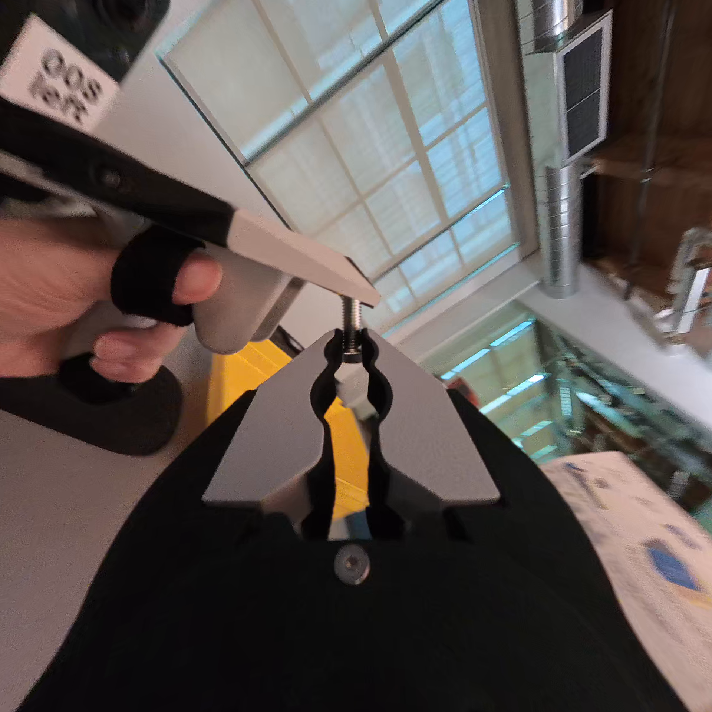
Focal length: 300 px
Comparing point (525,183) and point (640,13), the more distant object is point (525,183).
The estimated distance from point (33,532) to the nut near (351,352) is 0.26 m.
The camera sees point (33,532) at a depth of 0.20 m.
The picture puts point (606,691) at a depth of 0.04 m.
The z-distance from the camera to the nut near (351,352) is 0.13 m.
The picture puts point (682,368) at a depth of 2.35 m.
